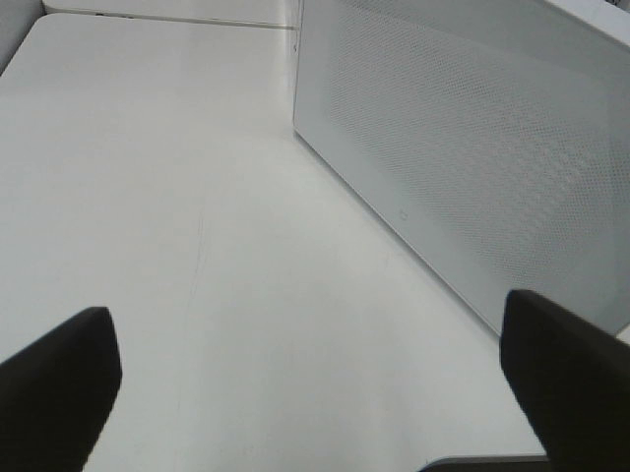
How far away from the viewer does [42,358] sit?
9.2cm

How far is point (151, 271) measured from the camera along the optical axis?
41.8 centimetres

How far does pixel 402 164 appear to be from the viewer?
1.375 ft

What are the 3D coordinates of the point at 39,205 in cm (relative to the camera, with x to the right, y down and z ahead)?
(-25.4, -0.9, 45.5)

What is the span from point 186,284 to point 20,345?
127mm

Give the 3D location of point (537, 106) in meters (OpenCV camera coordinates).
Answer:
(0.135, -0.065, 0.295)

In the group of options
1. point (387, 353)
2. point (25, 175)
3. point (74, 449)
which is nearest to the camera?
point (74, 449)

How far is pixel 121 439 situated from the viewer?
1.085 ft

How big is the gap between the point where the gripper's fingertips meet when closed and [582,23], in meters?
0.238

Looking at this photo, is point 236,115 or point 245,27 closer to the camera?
point 236,115

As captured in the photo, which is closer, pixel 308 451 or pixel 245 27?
pixel 308 451

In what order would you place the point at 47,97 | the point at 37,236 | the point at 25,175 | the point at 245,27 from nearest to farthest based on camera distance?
the point at 37,236 < the point at 25,175 < the point at 47,97 < the point at 245,27

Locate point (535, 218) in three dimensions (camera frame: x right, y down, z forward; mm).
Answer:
(149, 3, 328)

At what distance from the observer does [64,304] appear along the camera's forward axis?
0.392 m

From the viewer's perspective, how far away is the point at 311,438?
342mm

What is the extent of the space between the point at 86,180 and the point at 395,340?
0.331m

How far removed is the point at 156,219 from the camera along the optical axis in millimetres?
456

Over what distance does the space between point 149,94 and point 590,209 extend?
0.478 meters

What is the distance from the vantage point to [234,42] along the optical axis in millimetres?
668

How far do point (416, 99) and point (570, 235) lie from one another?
0.146 m

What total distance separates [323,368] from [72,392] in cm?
29.4

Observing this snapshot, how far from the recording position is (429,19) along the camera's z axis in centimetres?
33.5

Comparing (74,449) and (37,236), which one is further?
(37,236)

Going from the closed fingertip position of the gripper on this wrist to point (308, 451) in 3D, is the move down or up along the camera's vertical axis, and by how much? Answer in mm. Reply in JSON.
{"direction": "down", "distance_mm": 131}

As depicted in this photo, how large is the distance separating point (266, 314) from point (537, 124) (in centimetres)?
24.6

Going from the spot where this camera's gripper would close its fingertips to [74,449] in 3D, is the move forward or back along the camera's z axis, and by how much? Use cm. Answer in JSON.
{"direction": "back", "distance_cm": 2.1}

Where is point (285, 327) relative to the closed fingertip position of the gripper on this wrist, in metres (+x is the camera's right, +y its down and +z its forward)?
(-0.022, 0.061, 0.274)
